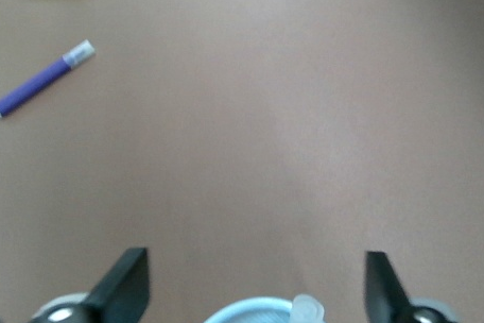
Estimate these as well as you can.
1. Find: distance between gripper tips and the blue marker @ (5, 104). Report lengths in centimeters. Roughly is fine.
44 cm
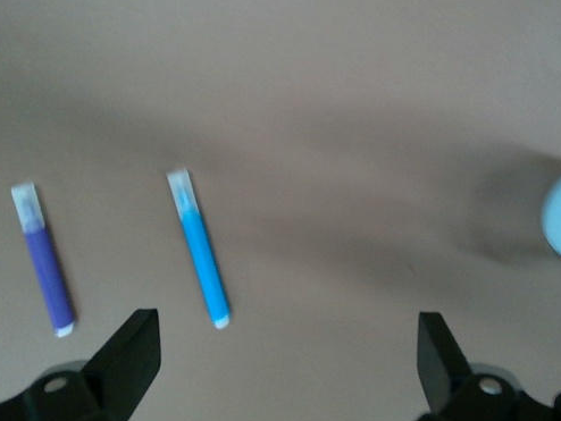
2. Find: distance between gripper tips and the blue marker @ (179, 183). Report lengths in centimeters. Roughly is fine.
20 cm
